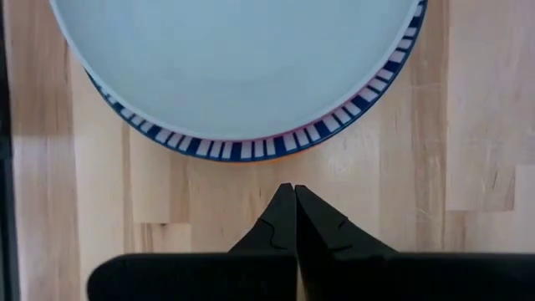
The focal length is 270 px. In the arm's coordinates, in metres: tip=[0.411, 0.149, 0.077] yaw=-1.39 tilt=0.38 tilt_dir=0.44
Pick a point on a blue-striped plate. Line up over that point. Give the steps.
Blue-striped plate: at (272, 147)
Going straight down, the gripper lands at: (299, 178)
Error right in the image: about -0.015 m
Error up in the image: about 0.021 m
Image right, in the arm's axes = (cos(yaw), sin(yaw)) = (cos(-1.39), sin(-1.39)) = (0.180, -0.984)
Image up, in the arm's axes = (-sin(yaw), cos(yaw)) = (0.984, 0.180)
Move = error right * image right + error up * image up = -0.015 * (0.180, -0.984) + 0.021 * (0.984, 0.180) = (0.018, 0.019) m
Target = tip + move = (0.411, 0.149) + (0.018, 0.019) = (0.429, 0.168) m
Distance to move = sqrt(0.018^2 + 0.019^2) = 0.026 m
Already lined up (within 0.02 m)? 0.026 >= 0.02, so no
